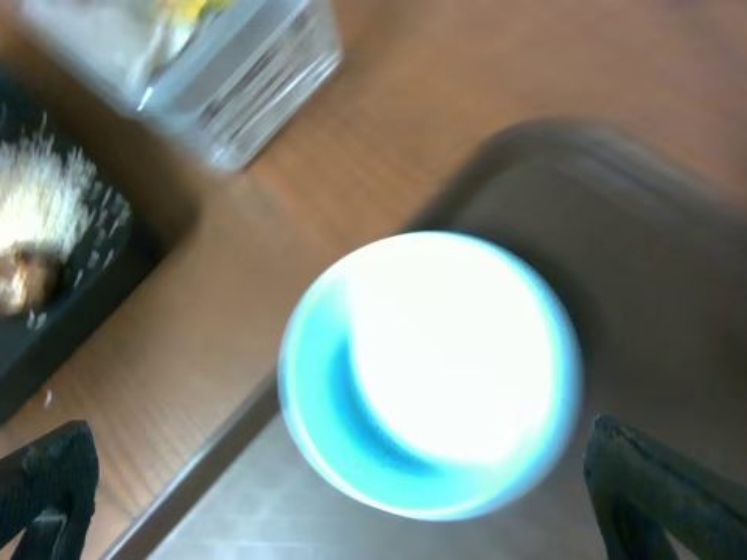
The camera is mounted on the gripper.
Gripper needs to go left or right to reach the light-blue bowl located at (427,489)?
right
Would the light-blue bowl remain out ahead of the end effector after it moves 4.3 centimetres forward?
Yes
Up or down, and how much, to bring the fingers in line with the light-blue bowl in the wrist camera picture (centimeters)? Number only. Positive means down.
+10.6
